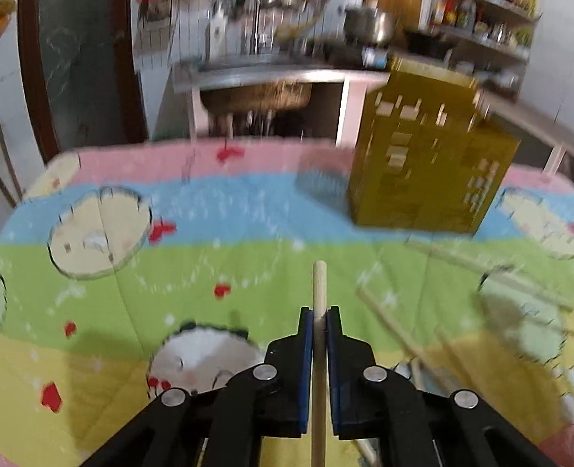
Estimate the camera's range to the olive holder at (427, 154).
a: 0.42 meters
b: 0.24 meters
c: 1.36 meters
d: 0.76 meters
Answer: b
Is the point at (247, 316) more remote from the camera than the point at (366, 152)?
a: Yes
b: No
Answer: b
How much is the distance from the olive holder at (427, 154) to the table at (81, 275)?
a: 0.55 meters
b: 0.34 meters
c: 1.38 meters
d: 0.87 meters
Answer: b
Can you tell me whether the point at (207, 321) or the point at (277, 18) is closer to the camera?
a: the point at (207, 321)
b: the point at (277, 18)
Answer: a
Is the camera closer to the point at (378, 25) than to the table at (81, 275)?
a: Yes
b: No
Answer: b
